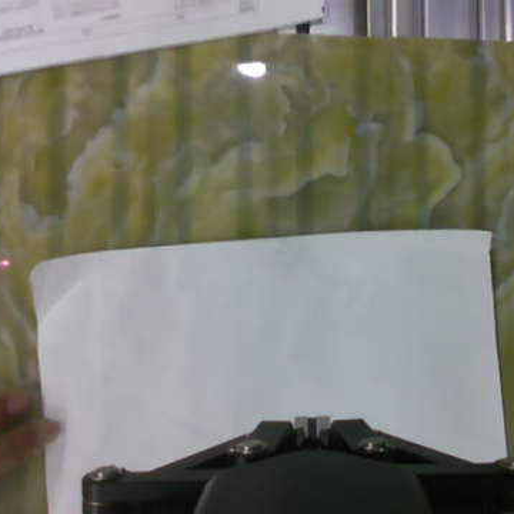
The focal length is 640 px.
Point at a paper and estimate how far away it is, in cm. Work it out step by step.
Location: (212, 337)
Edges: (41, 386), (496, 347)
Size in pixels = √((496 − 41)² + (386 − 347)²) = 457 px
Real size ≈ 29.7 cm
Depth = focal length × real size / size in pixels = 640 × 29.7 / 457 = 41.6 cm
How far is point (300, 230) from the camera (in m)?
0.43
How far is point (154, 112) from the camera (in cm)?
42.5
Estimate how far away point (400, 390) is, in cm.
42.9
